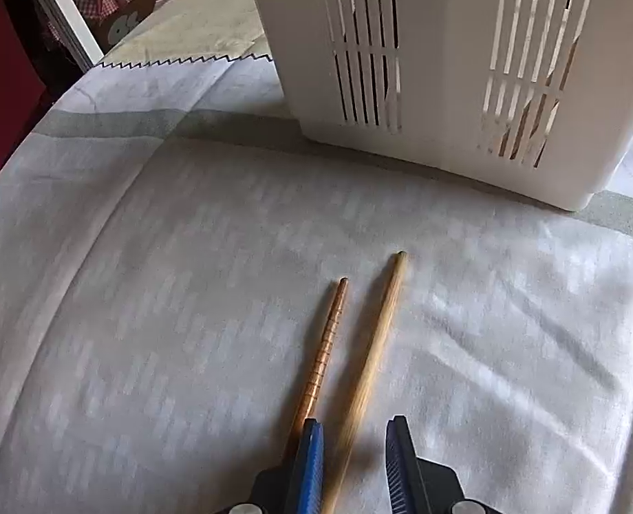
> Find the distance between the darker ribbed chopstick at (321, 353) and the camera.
Roughly 5.4 in.
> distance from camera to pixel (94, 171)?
8.6 in from the camera.
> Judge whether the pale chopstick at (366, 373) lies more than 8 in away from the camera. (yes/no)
No.
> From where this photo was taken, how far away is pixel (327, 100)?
I'd estimate 6.5 in.
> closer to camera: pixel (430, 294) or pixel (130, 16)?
Pixel (430, 294) is nearer.
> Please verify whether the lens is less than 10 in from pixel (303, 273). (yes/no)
Yes.
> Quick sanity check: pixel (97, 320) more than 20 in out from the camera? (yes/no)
No.
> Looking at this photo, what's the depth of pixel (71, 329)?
I'd say 6.6 in.
